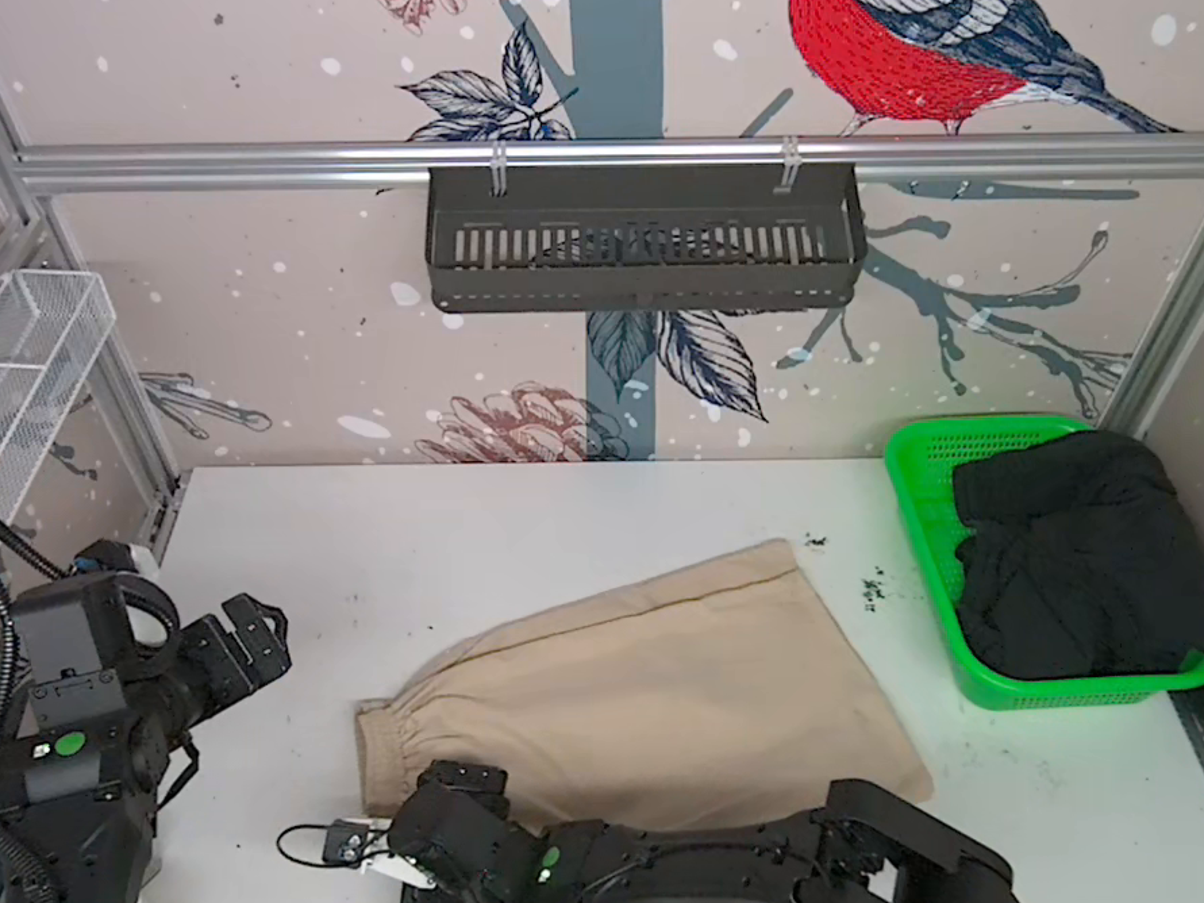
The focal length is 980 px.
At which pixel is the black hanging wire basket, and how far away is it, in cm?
(542, 237), 95.3 cm
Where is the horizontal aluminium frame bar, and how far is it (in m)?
(452, 162), 0.927 m
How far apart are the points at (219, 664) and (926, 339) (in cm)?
85.4
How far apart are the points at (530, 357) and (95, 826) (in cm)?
77.3
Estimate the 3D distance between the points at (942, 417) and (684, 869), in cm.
80.8
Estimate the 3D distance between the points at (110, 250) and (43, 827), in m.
0.735
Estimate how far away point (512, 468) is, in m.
1.267
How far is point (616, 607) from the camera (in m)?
1.083
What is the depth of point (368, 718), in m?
0.963
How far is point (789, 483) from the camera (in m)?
1.241
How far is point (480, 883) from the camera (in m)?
0.673
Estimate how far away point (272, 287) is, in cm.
107.6
